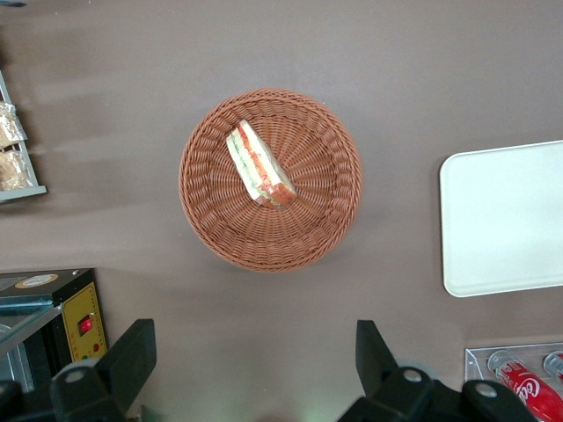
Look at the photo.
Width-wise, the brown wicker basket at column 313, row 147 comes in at 11.4 inches.
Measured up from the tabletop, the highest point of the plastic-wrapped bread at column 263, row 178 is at 5.0 inches.
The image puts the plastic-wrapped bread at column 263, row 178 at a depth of 18.9 inches.
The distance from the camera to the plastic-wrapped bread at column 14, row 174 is 22.7 inches.
